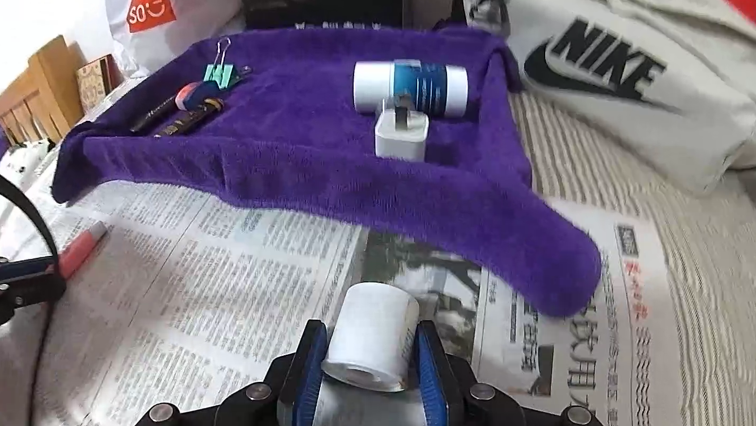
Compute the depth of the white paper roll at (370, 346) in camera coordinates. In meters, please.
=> 0.099 m, roughly.
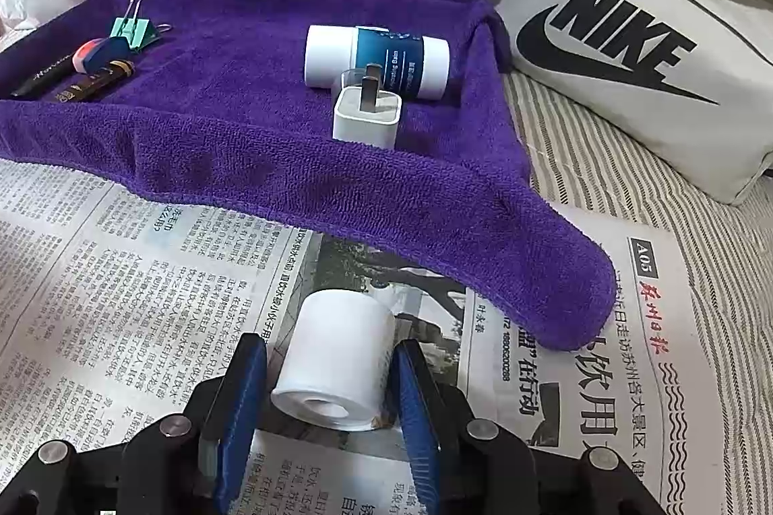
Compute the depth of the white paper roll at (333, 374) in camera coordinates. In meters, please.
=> 0.098 m, roughly.
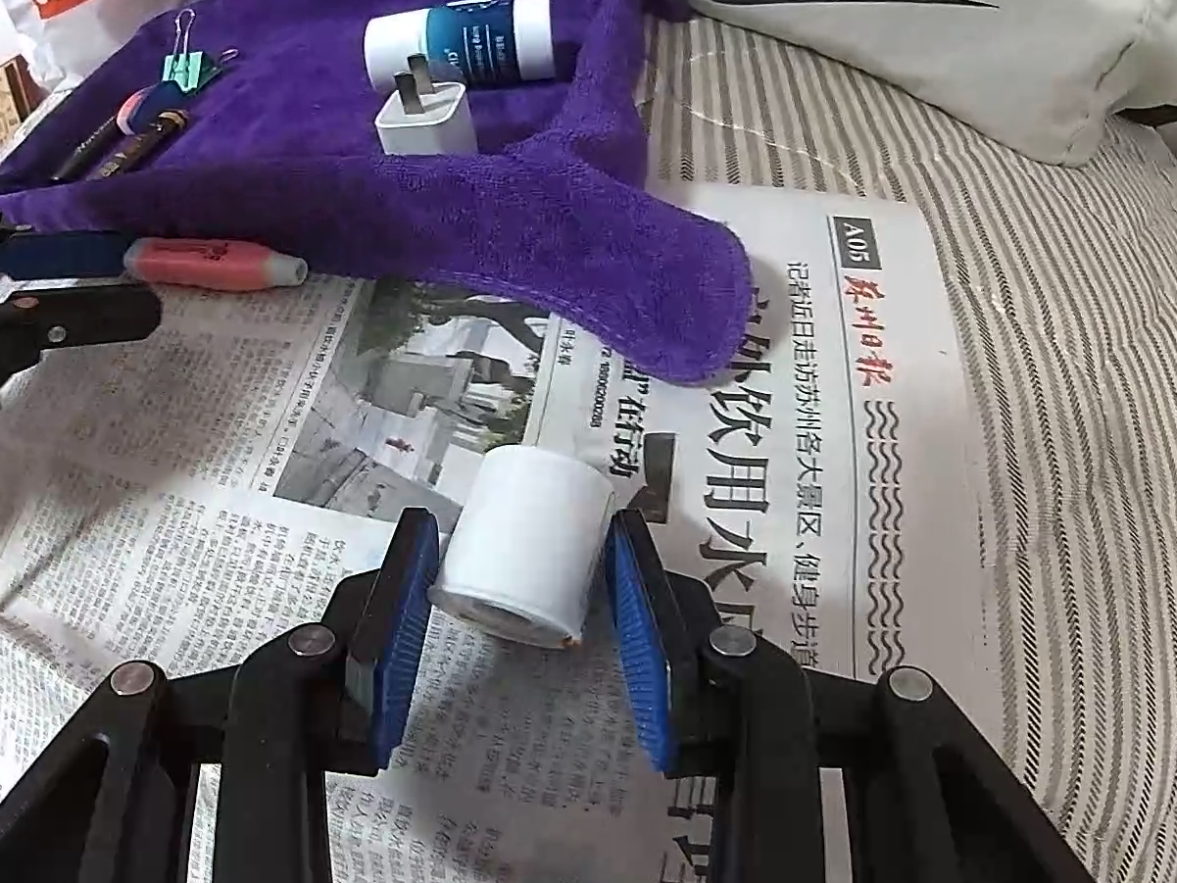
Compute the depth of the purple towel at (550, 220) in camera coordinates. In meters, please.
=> 0.144 m, roughly.
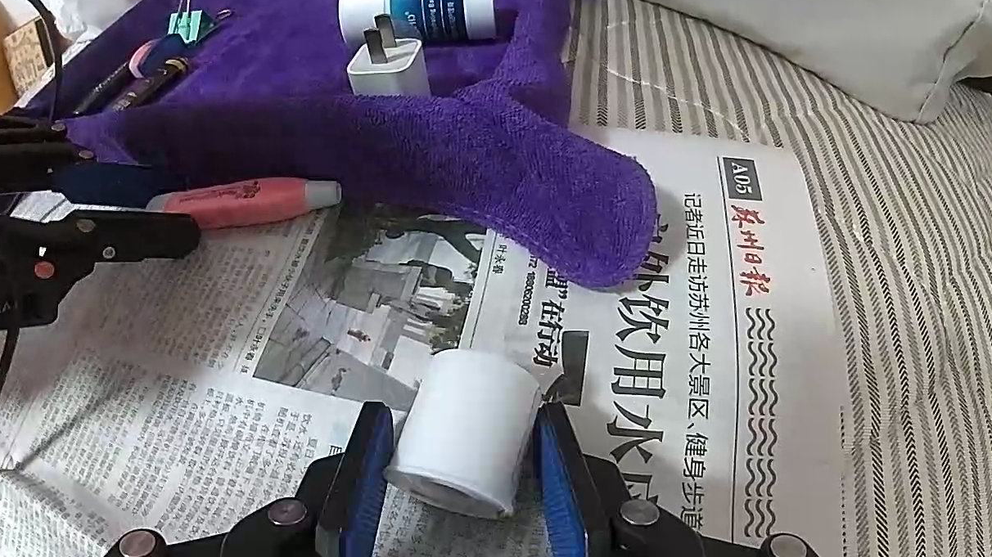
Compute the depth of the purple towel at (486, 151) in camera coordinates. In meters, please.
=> 0.145 m, roughly.
